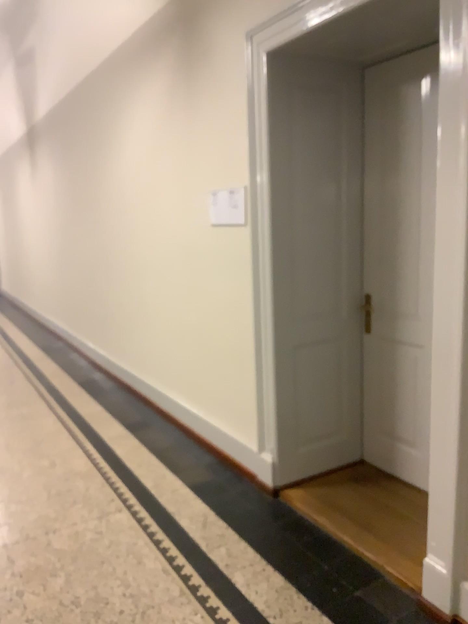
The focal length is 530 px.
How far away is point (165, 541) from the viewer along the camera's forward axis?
2.59 meters

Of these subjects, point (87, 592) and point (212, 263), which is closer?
point (87, 592)

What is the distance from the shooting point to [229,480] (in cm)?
315

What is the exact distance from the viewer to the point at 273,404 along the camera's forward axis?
2.90 meters

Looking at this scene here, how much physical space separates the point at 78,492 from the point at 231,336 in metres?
1.29

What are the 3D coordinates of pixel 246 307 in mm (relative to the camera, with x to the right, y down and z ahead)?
(77, 12, 3072)

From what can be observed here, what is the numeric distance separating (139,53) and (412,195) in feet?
8.36

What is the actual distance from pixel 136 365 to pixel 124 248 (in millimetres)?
1088

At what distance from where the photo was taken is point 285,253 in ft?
9.18

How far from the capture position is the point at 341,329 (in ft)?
10.2

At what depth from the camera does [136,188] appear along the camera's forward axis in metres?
4.48

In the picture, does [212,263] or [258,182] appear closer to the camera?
[258,182]

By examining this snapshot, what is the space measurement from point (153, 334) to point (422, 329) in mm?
2360

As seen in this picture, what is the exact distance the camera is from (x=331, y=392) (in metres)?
3.12

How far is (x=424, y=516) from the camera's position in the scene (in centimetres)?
263

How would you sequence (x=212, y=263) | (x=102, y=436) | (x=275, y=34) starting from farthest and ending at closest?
(x=102, y=436) > (x=212, y=263) > (x=275, y=34)

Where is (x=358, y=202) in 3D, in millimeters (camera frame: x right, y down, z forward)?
(727, -596, 3061)

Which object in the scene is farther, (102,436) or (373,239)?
(102,436)

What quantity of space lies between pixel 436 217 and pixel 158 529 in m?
2.00

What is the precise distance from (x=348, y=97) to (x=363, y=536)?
7.50ft

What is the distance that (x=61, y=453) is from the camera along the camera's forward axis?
143 inches

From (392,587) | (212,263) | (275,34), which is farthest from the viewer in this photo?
(212,263)

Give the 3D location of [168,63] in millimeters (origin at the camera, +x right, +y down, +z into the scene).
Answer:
(-447, -1667, 3641)
